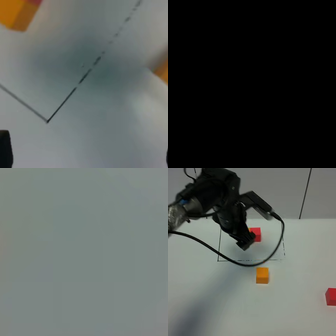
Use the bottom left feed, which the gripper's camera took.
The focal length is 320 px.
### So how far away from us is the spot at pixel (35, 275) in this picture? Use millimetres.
377 mm.

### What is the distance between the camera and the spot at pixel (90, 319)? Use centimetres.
35.6 cm.

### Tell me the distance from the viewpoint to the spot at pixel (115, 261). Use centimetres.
39.0 cm.

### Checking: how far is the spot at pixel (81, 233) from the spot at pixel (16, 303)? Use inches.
4.6 in.

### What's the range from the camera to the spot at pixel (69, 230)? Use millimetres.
406 mm.

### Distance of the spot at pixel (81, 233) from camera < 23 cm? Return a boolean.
False

